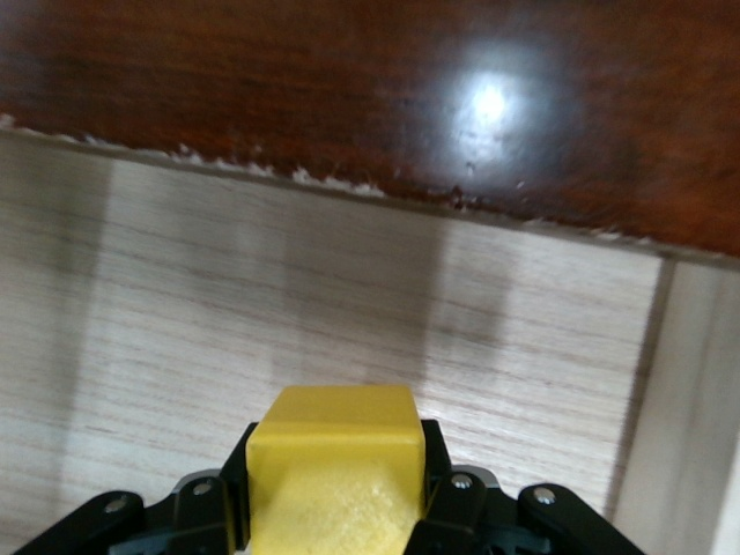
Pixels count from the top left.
| depth reading for the pale wood floor @ (289, 313) | 18.8 centimeters |
| range the pale wood floor @ (289, 313) to the yellow block @ (334, 457) | 7.6 centimeters |
| depth reading for the yellow block @ (334, 457) | 12.6 centimeters |
| point (542, 320) distance to camera | 18.2 centimeters |
| closer one (point (221, 36), point (215, 338)) | point (221, 36) |
